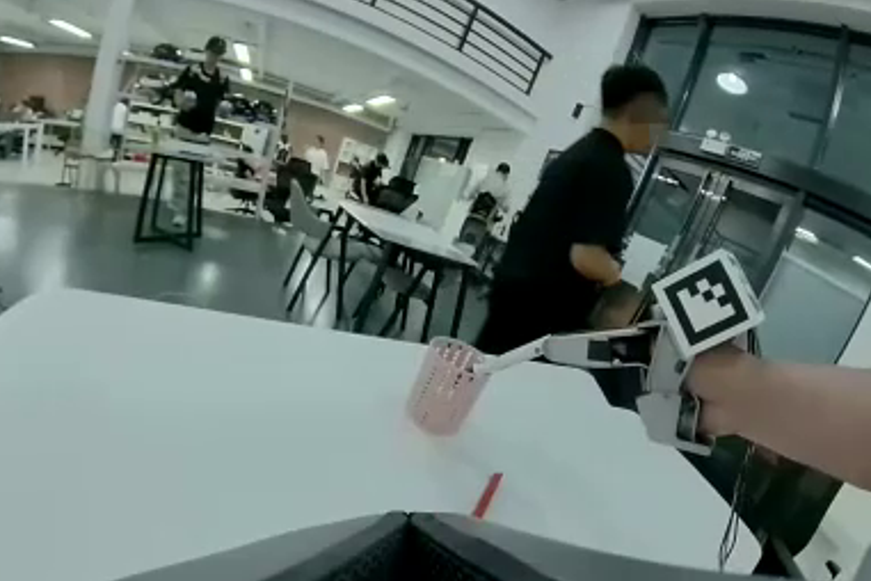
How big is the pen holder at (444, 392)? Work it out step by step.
Physical size ≈ 12.8 cm
Edges: (425, 428), (467, 344)
Size in pixels = sqrt((467 - 425)^2 + (428 - 344)^2) = 94 px
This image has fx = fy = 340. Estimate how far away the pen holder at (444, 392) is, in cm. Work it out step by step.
Depth = focal length * physical size / size in pixels = 340 * 12.8 / 94 = 46.3 cm
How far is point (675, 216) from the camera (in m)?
3.032
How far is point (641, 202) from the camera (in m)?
3.378
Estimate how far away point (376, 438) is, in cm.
39.7
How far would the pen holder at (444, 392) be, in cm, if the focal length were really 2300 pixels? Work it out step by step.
Depth = focal length * physical size / size in pixels = 2300 * 12.8 / 94 = 313.2 cm
